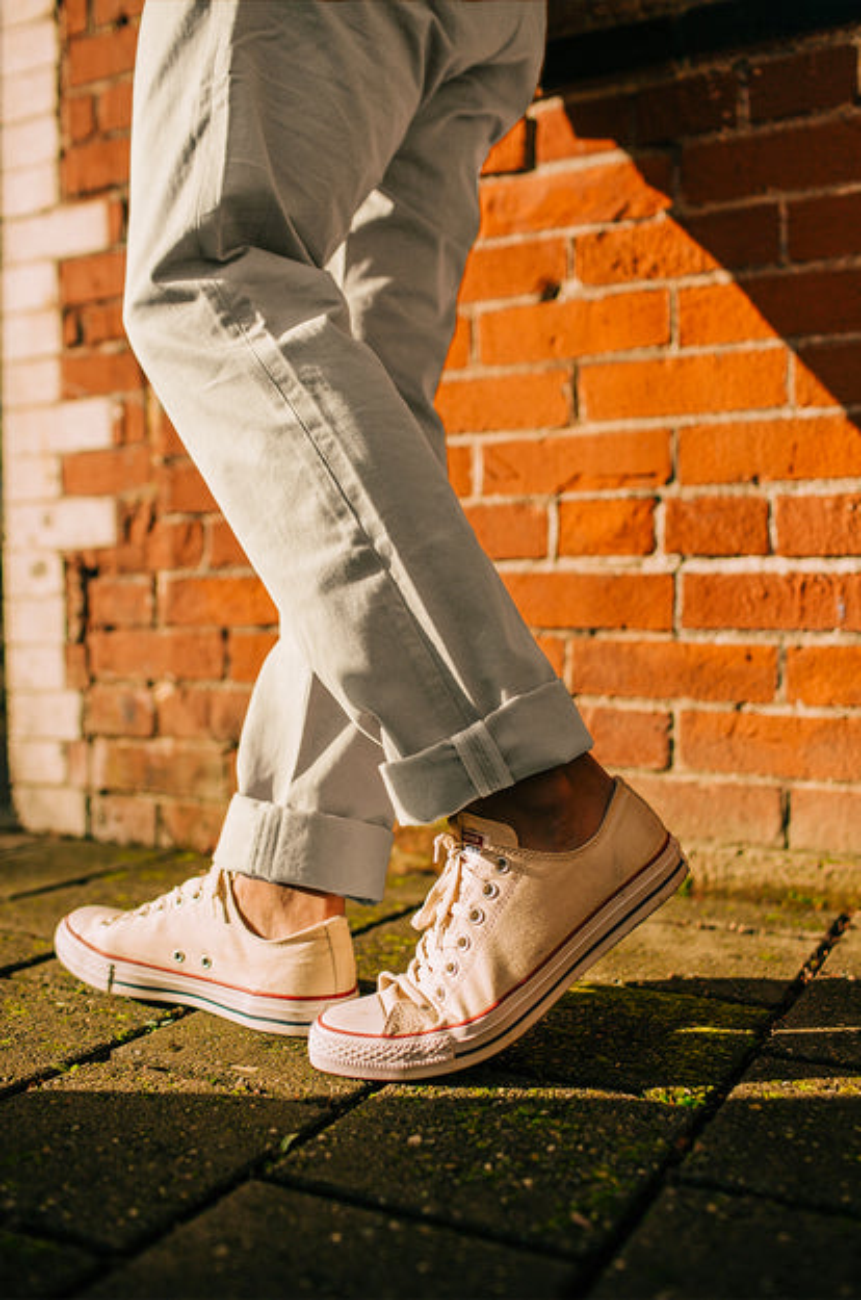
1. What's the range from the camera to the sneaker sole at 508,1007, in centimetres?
Roughly 109.2 cm from the viewpoint.
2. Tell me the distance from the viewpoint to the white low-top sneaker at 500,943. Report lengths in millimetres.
Estimated at 1096 mm.
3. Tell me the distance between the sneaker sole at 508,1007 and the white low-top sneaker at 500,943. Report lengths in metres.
That's roughly 0.043 m.
